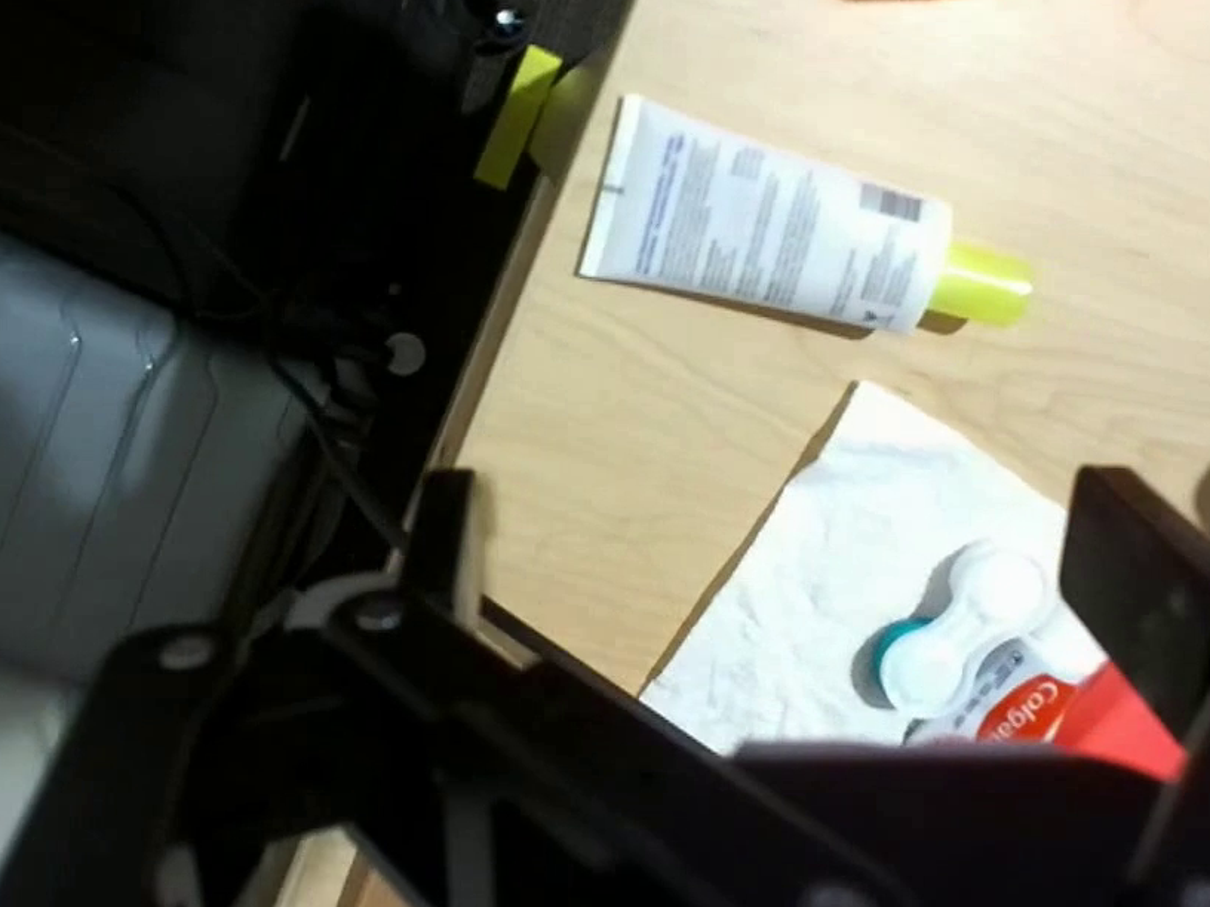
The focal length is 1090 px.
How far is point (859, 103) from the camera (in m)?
0.320
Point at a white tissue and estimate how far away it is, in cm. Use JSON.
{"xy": [761, 609], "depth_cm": 35.3}
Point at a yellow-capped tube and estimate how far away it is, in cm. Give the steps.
Pixel: (791, 217)
Edges: (600, 184), (1026, 296)
Size in pixels = sqrt((1026 - 600)**2 + (296 - 184)**2) = 440 px
Physical size ~ 12.7 cm
Distance from the camera = focal length * physical size / size in pixels = 1090 * 12.7 / 440 = 31.5 cm
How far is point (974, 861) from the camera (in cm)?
8.4
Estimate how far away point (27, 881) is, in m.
0.080
